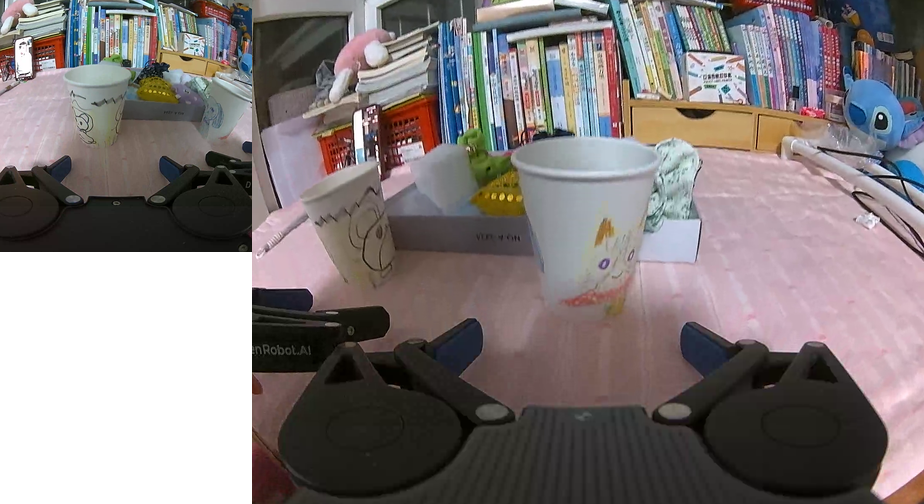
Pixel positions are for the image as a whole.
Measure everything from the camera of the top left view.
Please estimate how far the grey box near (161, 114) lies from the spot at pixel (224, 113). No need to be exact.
~103 millimeters.

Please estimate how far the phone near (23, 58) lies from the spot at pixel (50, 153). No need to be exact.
~428 millimeters.

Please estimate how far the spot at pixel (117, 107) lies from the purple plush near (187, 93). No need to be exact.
~183 millimeters.

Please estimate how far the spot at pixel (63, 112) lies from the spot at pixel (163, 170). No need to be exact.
~195 millimeters.

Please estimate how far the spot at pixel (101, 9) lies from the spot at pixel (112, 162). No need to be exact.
~553 millimeters.

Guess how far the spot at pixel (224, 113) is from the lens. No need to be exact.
~169 millimeters.

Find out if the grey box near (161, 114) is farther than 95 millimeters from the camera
Yep.

